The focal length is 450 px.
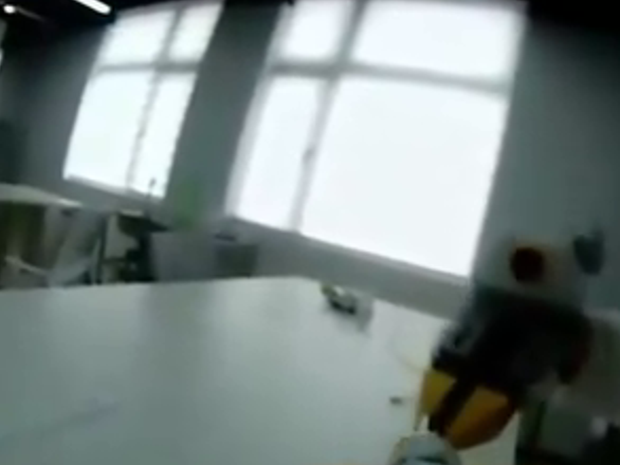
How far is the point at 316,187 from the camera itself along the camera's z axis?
280.6 centimetres

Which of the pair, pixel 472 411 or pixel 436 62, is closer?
pixel 472 411

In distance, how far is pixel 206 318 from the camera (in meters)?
1.220

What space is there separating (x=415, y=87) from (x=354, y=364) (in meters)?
1.955

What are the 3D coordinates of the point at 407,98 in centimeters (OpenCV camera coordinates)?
(55.2, -81.3, 256.3)

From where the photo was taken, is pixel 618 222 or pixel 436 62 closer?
pixel 618 222

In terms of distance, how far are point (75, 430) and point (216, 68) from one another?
121.06 inches

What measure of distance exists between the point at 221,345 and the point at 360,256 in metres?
1.704

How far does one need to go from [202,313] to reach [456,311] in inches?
62.99

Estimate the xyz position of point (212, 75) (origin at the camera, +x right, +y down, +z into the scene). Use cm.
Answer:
(-77.5, -117.4, 319.6)

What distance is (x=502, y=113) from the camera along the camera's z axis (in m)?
2.298

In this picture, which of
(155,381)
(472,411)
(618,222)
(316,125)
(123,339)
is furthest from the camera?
(316,125)

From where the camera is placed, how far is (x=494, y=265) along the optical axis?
284mm

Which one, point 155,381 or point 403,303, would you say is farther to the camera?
point 403,303

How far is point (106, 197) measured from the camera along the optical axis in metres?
3.653

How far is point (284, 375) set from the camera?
913 millimetres

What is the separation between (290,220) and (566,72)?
6.215 feet

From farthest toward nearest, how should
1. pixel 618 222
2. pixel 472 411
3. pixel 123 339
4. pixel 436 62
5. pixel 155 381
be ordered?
pixel 436 62, pixel 618 222, pixel 123 339, pixel 155 381, pixel 472 411

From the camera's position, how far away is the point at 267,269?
2921 mm

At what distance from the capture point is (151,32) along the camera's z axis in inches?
141.34

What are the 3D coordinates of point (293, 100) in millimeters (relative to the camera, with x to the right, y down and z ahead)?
(-140, -877, 2917)

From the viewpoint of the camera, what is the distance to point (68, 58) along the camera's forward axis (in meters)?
4.197

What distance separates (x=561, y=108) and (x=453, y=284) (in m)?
1.171
